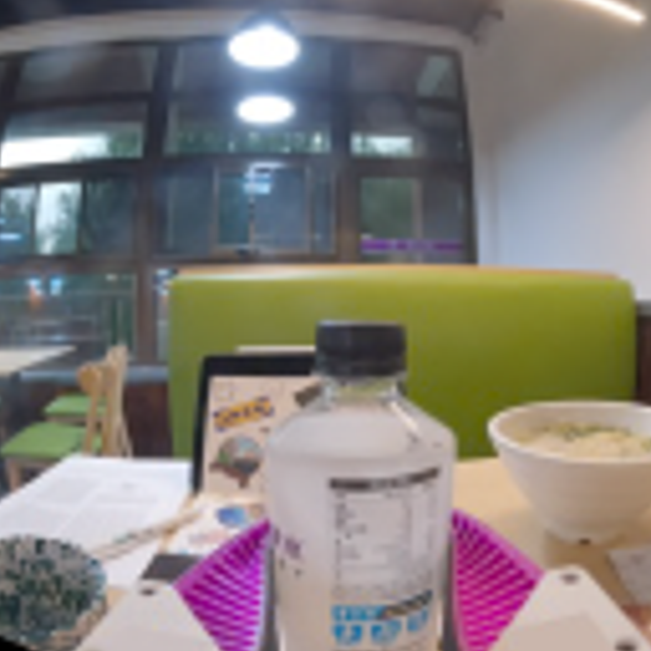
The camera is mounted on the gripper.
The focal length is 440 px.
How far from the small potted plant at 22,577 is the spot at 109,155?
3.22 meters
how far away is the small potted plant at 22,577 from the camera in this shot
0.15 meters
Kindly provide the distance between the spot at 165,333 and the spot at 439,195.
2.18 meters
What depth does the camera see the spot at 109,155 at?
2.73 meters
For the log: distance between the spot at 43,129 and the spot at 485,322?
3.32 meters
